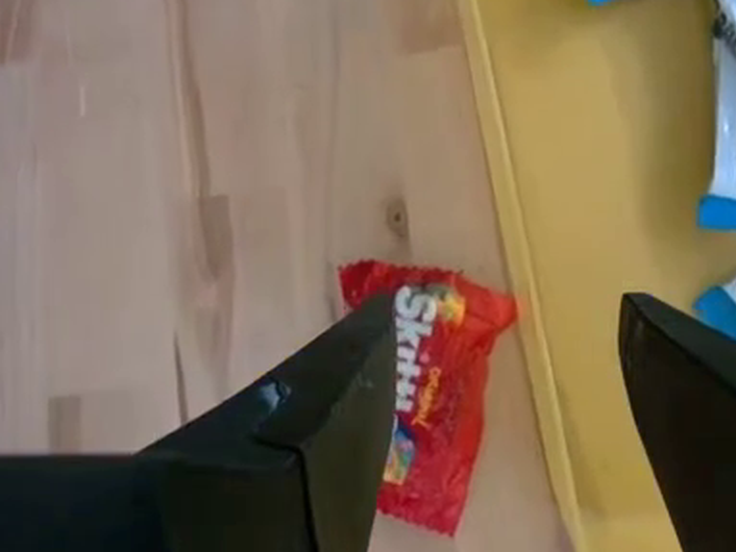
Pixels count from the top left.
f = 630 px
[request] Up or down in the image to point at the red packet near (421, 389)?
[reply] down
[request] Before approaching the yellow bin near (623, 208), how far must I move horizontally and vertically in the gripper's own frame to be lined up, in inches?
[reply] right by 1.9 inches, then down by 0.9 inches
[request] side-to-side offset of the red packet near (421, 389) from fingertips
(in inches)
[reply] left by 1.0 inches
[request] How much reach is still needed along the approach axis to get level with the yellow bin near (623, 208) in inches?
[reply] 5.1 inches
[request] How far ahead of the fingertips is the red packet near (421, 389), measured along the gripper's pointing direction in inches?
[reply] 3.0 inches
